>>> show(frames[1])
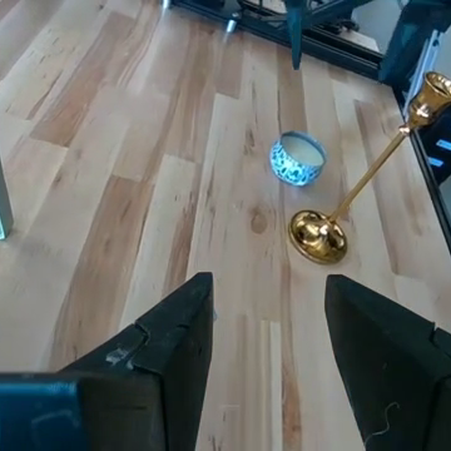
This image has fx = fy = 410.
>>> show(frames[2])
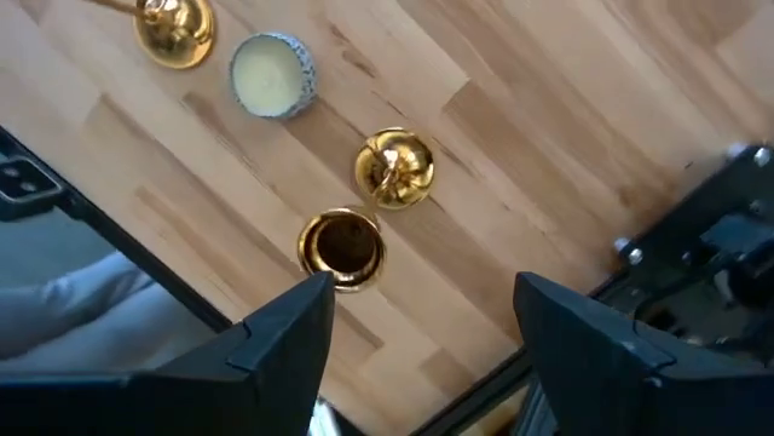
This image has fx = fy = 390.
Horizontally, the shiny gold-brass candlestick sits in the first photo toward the right.
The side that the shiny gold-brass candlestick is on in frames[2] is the left.
